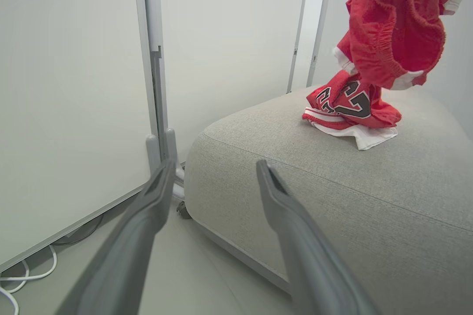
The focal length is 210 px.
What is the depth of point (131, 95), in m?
0.588
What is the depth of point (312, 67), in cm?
137.1
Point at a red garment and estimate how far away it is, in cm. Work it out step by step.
Location: (347, 104)
Opposite edges: (311, 92), (400, 115)
Apparent span = sqrt((400 - 311)**2 + (115 - 92)**2) = 92 px
Real span ~ 16.5 cm
Distance = focal length * real span / apparent span = 210 * 16.5 / 92 = 37.7 cm
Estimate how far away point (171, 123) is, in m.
0.750
